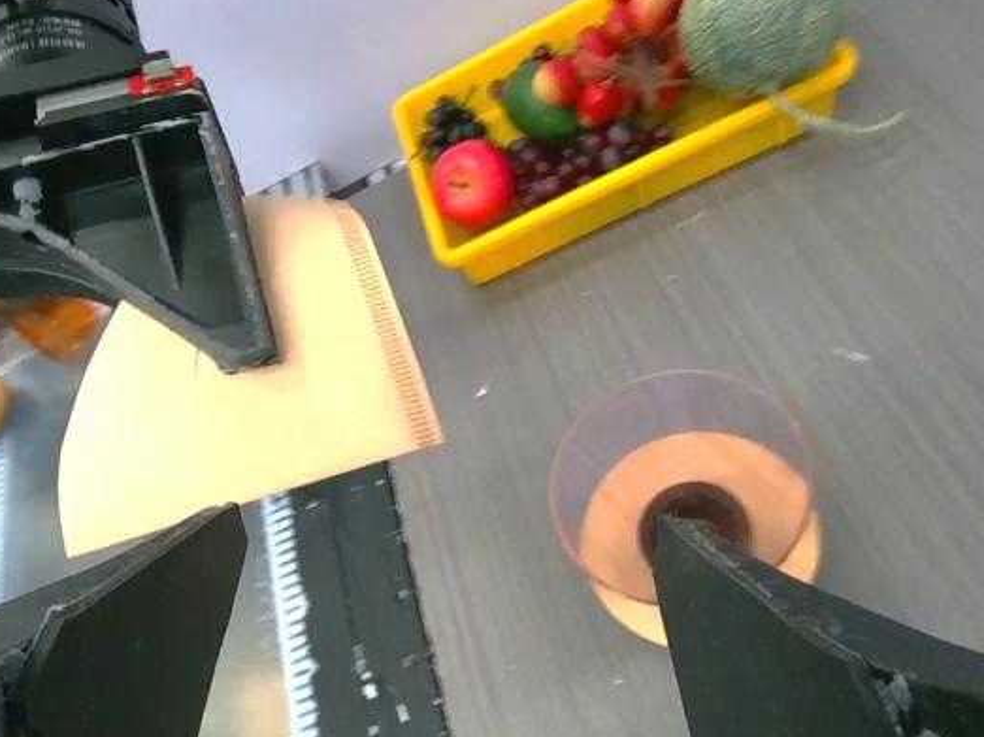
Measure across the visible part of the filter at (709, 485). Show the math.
Physical span ≈ 13.7 cm
Opposite edges: (566, 549), (808, 442)
Span in pixels = √((808 − 566)² + (549 − 442)²) = 265 px
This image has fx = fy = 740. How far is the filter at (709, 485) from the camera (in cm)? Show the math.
Depth = focal length × physical span ÷ span in pixels = 740 × 13.7 ÷ 265 = 38.3 cm
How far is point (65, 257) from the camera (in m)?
0.23
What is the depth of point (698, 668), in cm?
12.4
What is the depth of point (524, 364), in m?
0.65
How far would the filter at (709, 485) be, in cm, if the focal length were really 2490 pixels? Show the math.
Depth = focal length × physical span ÷ span in pixels = 2490 × 13.7 ÷ 265 = 128.7 cm
